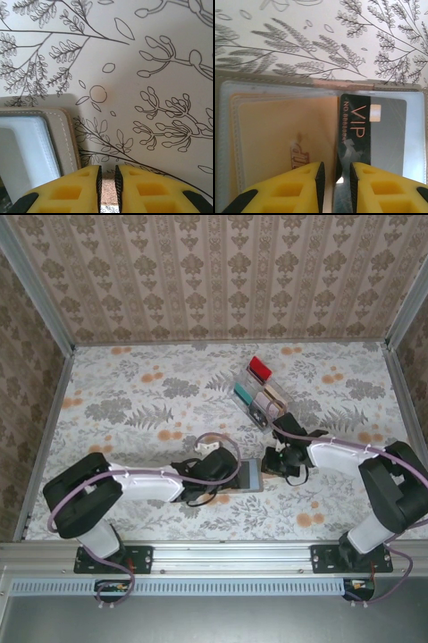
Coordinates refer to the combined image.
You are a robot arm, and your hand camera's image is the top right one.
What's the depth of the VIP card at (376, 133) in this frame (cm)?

Roughly 10.7 centimeters.

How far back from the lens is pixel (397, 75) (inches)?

About 5.3 inches.

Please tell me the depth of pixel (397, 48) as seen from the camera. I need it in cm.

Pixel (397, 48) sits about 13.4 centimeters away.

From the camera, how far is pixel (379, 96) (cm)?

Roughly 10.8 centimeters.

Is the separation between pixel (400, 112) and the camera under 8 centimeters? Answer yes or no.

No.

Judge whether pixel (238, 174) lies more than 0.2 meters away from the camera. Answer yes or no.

No.

